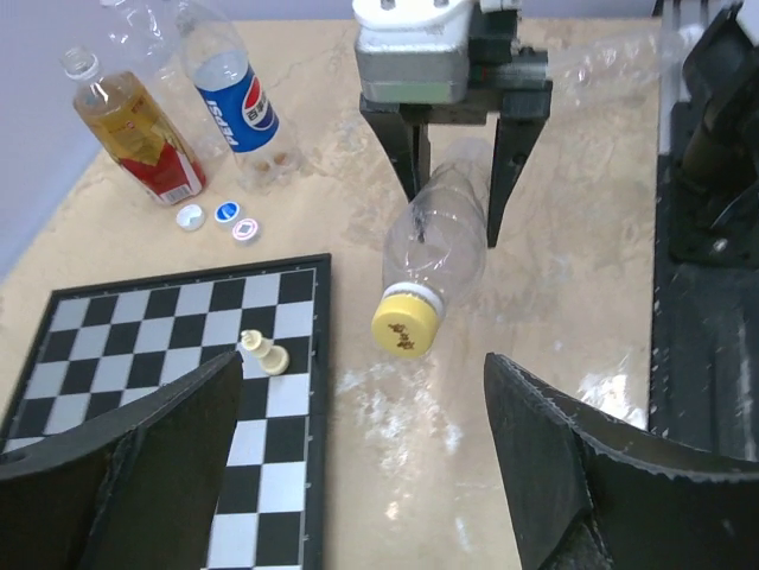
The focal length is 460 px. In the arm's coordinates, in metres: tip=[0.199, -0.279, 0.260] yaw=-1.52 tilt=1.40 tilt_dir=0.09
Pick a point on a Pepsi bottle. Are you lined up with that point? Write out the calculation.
Pepsi bottle: at (211, 50)
Spot straight below the gripper: (443, 485)
Error right in the picture ≈ -0.158 m
Error up in the picture ≈ 0.330 m
Picture right, in the arm's axes = (cos(yaw), sin(yaw)) = (cos(-1.52), sin(-1.52)) = (0.051, -0.999)
Picture up, in the arm's axes = (-sin(yaw), cos(yaw)) = (0.999, 0.051)
Move = error right · picture right + error up · picture up = -0.158 · (0.051, -0.999) + 0.330 · (0.999, 0.051) = (0.322, 0.175) m
New position = tip + move = (0.199, -0.279) + (0.322, 0.175) = (0.521, -0.104) m
Distance to move = √(0.322² + 0.175²) = 0.366 m
Lined up (within 0.02 m)? 0.366 ≥ 0.02, so no
